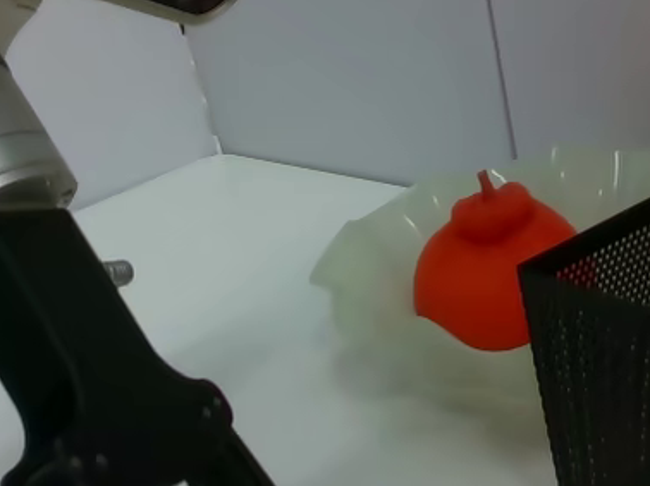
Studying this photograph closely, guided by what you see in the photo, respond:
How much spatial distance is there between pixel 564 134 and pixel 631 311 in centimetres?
34.5

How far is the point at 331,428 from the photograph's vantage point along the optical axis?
48.4 cm

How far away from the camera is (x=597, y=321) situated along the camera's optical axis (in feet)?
1.014

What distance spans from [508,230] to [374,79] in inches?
11.17

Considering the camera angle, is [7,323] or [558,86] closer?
[7,323]

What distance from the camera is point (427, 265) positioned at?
512 millimetres

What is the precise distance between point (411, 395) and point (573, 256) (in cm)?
16.7

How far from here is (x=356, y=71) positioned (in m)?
0.769

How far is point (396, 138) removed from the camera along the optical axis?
0.764 metres

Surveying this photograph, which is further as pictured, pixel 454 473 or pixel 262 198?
pixel 262 198

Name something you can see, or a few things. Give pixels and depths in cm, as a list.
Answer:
- orange [490, 265]: 49.3 cm
- fruit plate [379, 248]: 55.5 cm

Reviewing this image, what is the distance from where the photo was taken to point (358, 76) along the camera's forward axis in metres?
0.769

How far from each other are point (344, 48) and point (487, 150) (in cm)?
14.7

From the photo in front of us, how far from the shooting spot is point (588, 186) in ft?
1.895

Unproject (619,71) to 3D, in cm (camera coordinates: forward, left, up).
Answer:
(57.5, -15.7, 9.2)

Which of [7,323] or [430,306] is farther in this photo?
[430,306]

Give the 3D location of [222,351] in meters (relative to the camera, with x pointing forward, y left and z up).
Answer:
(0.590, 0.058, -0.062)

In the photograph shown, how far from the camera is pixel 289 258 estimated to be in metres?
0.700
